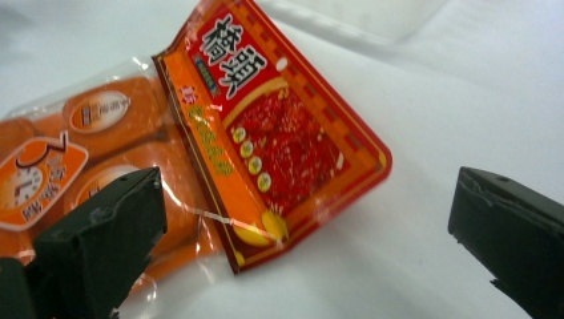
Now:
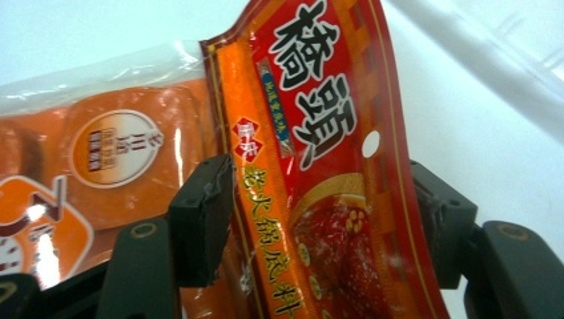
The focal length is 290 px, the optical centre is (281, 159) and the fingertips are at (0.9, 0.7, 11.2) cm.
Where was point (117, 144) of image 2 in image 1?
[100, 109]
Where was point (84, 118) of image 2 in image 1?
[76, 103]
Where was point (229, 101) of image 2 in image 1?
[174, 79]
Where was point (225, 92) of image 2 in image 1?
[171, 76]
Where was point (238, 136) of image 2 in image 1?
[182, 93]
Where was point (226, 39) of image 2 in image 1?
[169, 50]
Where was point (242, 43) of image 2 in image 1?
[180, 49]
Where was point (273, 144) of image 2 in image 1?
[206, 92]
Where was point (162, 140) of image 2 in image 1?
[131, 102]
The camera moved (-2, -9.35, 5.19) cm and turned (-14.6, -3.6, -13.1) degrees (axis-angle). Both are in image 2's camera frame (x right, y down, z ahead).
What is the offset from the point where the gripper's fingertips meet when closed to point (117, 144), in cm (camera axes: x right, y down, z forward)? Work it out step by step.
Same point in image 1: (100, 109)
Lens distortion: small
Corrected for the turn = (100, 109) rotated by (14.6, 3.6, 13.1) degrees = (134, -10)
Shift in y = -10 - 144 = -154 px
Pixels from centre = -10 - 159 = -169 px
Depth = (focal length × move down - pixels from centre × move ahead) / shift = (290 × (-9.35) - (-169) × 5.19) / (-154) = (-2711.5 - (-877.11)) / (-154) = -1834.39 / (-154) = 11.9 cm
Right of the camera = (x - centre x) × depth / focal length = (117 - 281) × 11.9 / 290 = -6.7 cm
Down from the camera = (y - centre y) × depth / focal length = (144 - 159) × 11.9 / 290 = -0.6 cm
From the fingertips = (right, down, depth) - fingertips = (-6.7, -0.6, 11.9) - (0.9, 0.7, 11.2) = (-7.6, -1.3, 0.7) cm
Is that point where the fingertips would close? no
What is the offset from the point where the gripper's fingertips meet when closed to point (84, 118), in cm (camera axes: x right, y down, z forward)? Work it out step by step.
Same point in image 1: (76, 103)
Lens distortion: small
Corrected for the turn = (76, 103) rotated by (14.6, 3.6, 13.1) degrees = (110, -23)
Shift in y = -23 - 118 = -141 px
Pixels from centre = -23 - 159 = -182 px
Depth = (focal length × move down - pixels from centre × move ahead) / shift = (290 × (-9.35) - (-182) × 5.19) / (-141) = (-2711.5 - (-944.58)) / (-141) = -1766.92 / (-141) = 12.5 cm
Right of the camera = (x - centre x) × depth / focal length = (84 - 281) × 12.5 / 290 = -8.5 cm
Down from the camera = (y - centre y) × depth / focal length = (118 - 159) × 12.5 / 290 = -1.8 cm
From the fingertips = (right, down, depth) - fingertips = (-8.5, -1.8, 12.5) - (0.9, 0.7, 11.2) = (-9.4, -2.5, 1.3) cm
Is that point where the fingertips would close? no
